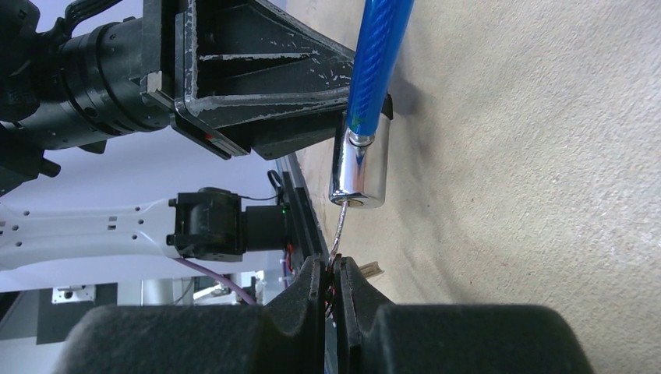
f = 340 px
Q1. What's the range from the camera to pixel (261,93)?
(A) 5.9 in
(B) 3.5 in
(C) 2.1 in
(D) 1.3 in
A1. (A) 5.9 in

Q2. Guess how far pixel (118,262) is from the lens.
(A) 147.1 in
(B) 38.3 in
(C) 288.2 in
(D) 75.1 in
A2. (B) 38.3 in

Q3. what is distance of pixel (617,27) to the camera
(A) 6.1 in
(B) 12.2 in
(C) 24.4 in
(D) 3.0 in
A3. (D) 3.0 in

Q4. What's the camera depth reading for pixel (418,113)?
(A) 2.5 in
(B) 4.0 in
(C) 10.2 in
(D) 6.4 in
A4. (D) 6.4 in

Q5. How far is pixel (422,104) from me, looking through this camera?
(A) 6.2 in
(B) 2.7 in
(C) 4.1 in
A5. (A) 6.2 in

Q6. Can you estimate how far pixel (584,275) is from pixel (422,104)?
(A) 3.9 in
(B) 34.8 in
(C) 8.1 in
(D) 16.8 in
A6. (A) 3.9 in

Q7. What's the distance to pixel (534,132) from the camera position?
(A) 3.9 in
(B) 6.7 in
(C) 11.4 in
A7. (A) 3.9 in

